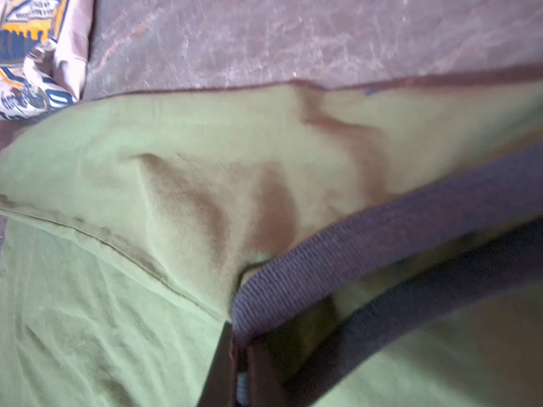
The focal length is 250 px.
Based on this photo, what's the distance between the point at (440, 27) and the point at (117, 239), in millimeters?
245 millimetres.
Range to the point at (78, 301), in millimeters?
227 millimetres.
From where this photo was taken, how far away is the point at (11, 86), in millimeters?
277 millimetres.
